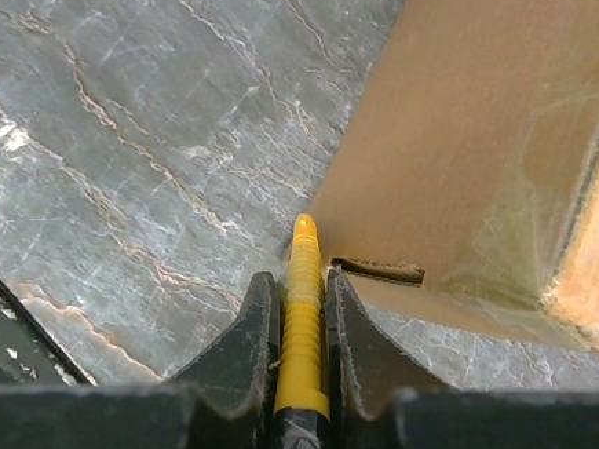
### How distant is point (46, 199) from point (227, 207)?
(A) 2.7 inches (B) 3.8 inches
A

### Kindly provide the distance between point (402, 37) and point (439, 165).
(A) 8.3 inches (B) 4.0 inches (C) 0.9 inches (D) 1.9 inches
B

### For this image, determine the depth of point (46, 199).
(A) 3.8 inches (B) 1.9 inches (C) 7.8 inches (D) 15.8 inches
C

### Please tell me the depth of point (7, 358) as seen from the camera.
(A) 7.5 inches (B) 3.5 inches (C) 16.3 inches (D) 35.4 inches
A

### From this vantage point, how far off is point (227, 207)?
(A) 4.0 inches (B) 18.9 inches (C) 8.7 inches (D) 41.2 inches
C

